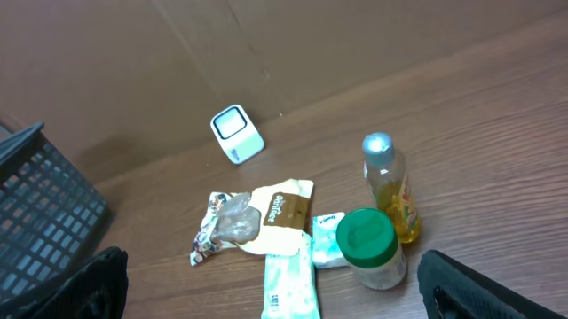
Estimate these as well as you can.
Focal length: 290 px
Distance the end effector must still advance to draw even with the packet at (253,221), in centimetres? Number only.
32.2
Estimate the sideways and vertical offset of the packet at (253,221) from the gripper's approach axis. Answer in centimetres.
4.9 to the left, 22.4 down
